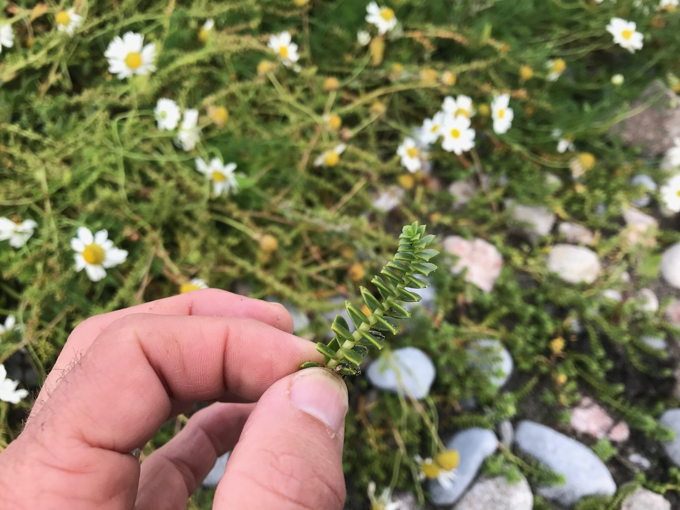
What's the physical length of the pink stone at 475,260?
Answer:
4.2cm
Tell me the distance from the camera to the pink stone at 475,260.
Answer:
33.6cm
